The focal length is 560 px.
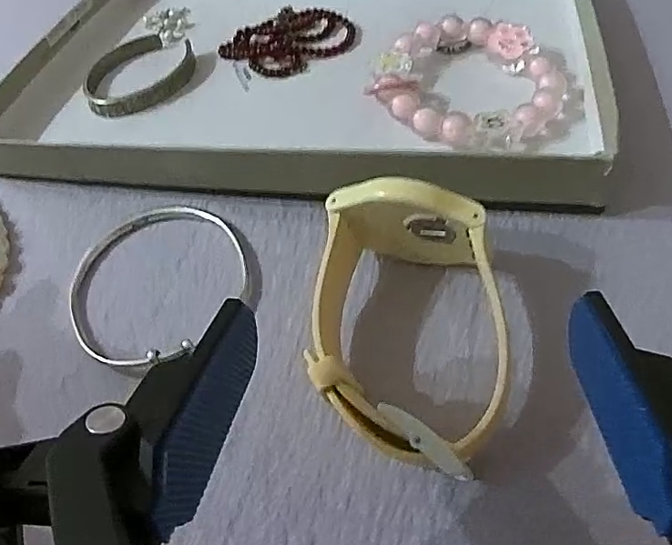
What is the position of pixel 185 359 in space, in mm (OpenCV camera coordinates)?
(-27, 16, 97)

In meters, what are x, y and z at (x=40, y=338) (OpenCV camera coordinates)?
(-0.111, 0.029, 0.190)

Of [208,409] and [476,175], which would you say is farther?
[476,175]

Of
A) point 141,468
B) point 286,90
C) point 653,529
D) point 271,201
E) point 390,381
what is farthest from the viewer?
point 286,90

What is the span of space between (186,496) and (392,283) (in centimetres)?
11.1

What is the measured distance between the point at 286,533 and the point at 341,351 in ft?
0.188

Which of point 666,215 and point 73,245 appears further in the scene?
point 73,245

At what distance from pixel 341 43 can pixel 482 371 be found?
0.180m

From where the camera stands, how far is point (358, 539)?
0.444 ft

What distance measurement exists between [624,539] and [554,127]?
0.150 meters

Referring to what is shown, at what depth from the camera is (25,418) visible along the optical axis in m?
0.171

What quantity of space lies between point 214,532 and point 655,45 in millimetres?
277

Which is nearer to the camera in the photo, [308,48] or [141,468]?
[141,468]

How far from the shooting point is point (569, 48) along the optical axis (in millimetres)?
232

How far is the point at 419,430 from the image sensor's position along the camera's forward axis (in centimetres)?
12.8

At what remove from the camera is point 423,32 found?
9.39 inches

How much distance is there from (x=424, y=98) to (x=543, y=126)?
0.179 feet

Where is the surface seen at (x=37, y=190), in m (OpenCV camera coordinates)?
(-0.143, -0.032, 0.240)

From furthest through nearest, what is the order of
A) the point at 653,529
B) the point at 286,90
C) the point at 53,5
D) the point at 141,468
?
the point at 53,5 > the point at 286,90 > the point at 653,529 > the point at 141,468

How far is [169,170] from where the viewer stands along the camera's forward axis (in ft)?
0.681

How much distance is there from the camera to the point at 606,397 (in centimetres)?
9.1

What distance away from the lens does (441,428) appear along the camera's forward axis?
14.9cm

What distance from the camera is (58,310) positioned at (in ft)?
0.644
